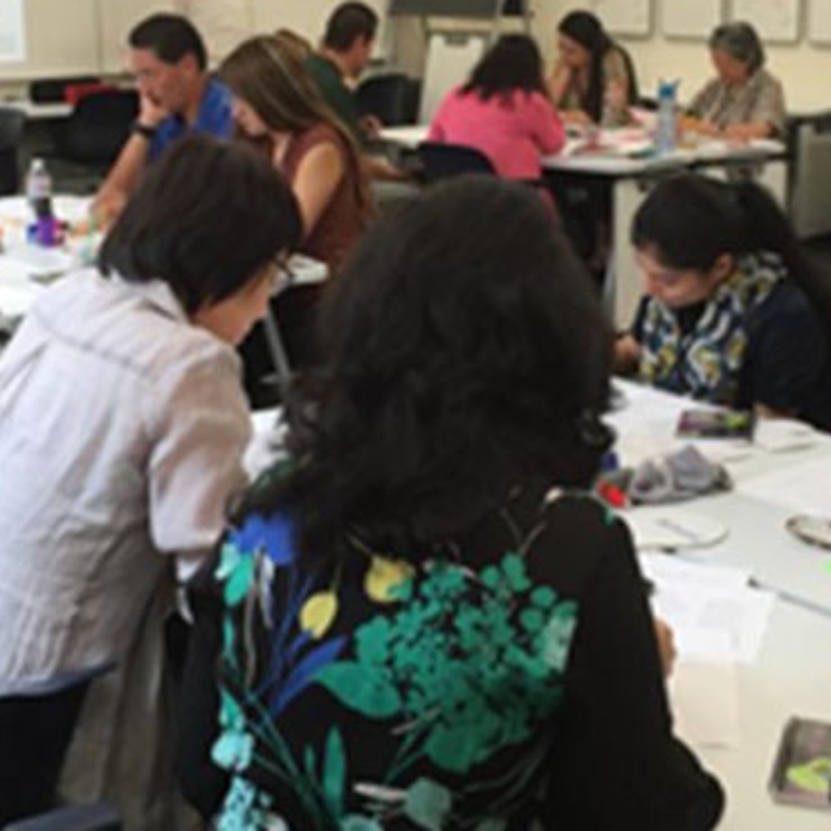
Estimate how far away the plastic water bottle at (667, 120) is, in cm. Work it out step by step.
Opposite edges: (671, 80), (665, 152)
Real size ≈ 30.4 cm
Size in the image = √((671 − 665)² + (152 − 80)²) = 72 px
Focal length ≈ 1490 px
Depth = focal length × real size ÷ size in the image = 1490 × 30.4 ÷ 72 = 629.1 cm
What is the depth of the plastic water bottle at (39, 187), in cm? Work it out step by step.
Opposite edges: (36, 157), (39, 216)
Real size ≈ 17.4 cm
Size in the image = √((39 − 36)² + (216 − 157)²) = 59 px
Depth = focal length × real size ÷ size in the image = 1490 × 17.4 ÷ 59 = 439.4 cm
